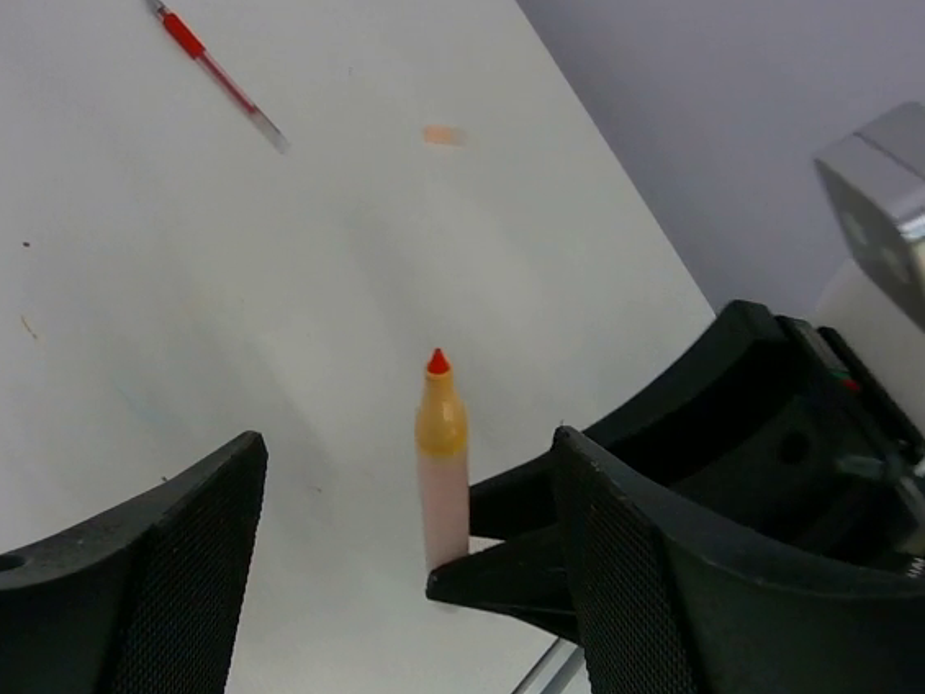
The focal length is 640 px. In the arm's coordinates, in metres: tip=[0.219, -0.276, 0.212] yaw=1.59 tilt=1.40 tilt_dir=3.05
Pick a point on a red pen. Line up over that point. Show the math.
Red pen: pixel (192, 45)
Where the gripper would land: (182, 573)
Offset right in the picture ≈ -0.050 m
Offset up in the picture ≈ 0.325 m
Picture right, in the arm's axes = (cos(yaw), sin(yaw)) = (cos(1.59), sin(1.59)) = (-0.019, 1.000)
Picture up, in the arm's axes = (-sin(yaw), cos(yaw)) = (-1.000, -0.019)
Move = offset right × picture right + offset up × picture up = -0.050 × (-0.019, 1.000) + 0.325 × (-1.000, -0.019) = (-0.324, -0.056) m
Goal = tip + move = (0.219, -0.276) + (-0.324, -0.056) = (-0.105, -0.332) m
Length of the move = √((-0.324)² + (-0.056)²) = 0.329 m
Lined up to begin with (within 0.02 m)? 0.329 ≥ 0.02, so no
